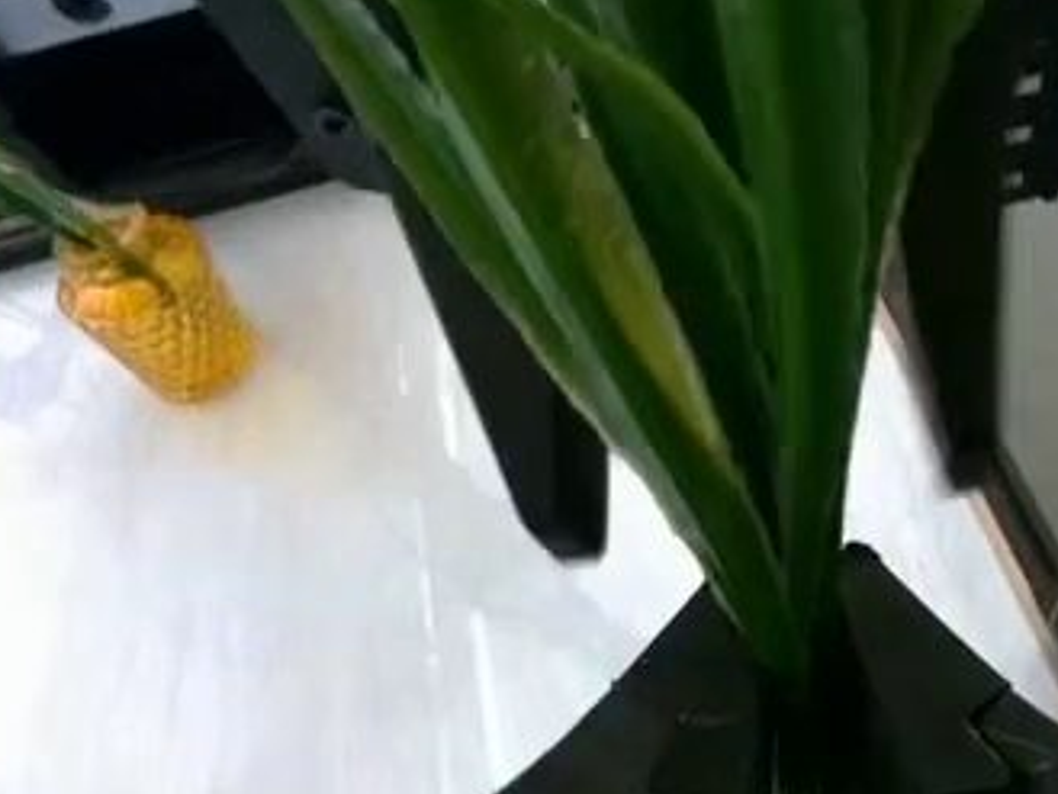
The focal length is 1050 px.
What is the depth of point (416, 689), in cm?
44.8
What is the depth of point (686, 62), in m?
0.083
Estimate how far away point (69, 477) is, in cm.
53.8
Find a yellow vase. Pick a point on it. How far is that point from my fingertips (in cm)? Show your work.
Where the fingertips would meet: pixel (781, 600), depth: about 11.0 cm
Yellow vase: pixel (155, 306), depth: about 50.9 cm
Ahead = object depth - fingertip depth = 50.9 - 11.0 = 39.9 cm
Right of the fingertips: about -26.9 cm
Down from the fingertips: about -7.4 cm
Total distance = sqrt(ahead^2 + right^2 + down^2) = sqrt(39.9^2 + (-26.9)^2 + (-7.4)^2) = 48.7 cm
